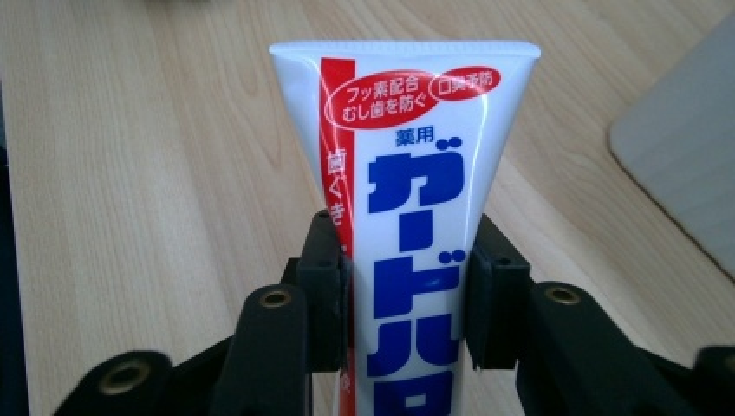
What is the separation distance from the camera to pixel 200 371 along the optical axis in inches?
2.45

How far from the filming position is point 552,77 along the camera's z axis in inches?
8.86

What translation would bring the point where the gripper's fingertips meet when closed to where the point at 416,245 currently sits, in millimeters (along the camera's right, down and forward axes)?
(1, 1, -34)

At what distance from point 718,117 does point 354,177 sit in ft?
0.540

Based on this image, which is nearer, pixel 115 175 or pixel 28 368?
pixel 28 368

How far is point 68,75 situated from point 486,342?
0.258 metres

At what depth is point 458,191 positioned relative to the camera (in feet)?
0.249

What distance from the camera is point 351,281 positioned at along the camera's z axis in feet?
0.261

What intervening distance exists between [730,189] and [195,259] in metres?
0.239

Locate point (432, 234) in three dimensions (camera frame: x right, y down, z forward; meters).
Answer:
(0.014, 0.006, 0.078)

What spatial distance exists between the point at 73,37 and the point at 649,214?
33.9 centimetres

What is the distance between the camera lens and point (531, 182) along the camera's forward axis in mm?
199

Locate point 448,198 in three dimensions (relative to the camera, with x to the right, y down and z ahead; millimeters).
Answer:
(16, -2, 76)

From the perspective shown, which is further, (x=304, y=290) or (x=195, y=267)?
(x=195, y=267)

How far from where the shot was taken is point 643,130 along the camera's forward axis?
0.182 metres

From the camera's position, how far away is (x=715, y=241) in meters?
0.178

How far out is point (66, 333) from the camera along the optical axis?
0.533 ft

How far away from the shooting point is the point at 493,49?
7.0 centimetres

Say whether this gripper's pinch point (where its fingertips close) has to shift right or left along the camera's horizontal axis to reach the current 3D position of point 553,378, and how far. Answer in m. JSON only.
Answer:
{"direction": "right", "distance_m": 0.020}

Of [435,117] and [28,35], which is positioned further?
[28,35]

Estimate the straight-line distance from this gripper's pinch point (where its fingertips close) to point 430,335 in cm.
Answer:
3.7

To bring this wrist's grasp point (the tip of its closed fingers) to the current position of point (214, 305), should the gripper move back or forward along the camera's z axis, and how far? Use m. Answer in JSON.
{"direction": "forward", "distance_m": 0.057}

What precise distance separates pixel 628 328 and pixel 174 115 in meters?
0.253

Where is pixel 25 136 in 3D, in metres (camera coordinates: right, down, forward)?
(-0.180, -0.038, 0.197)

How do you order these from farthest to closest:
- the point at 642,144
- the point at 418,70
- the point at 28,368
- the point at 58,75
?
the point at 58,75 → the point at 642,144 → the point at 28,368 → the point at 418,70

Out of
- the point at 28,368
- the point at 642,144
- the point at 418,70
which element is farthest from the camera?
the point at 642,144

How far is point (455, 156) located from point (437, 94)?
0.041 ft
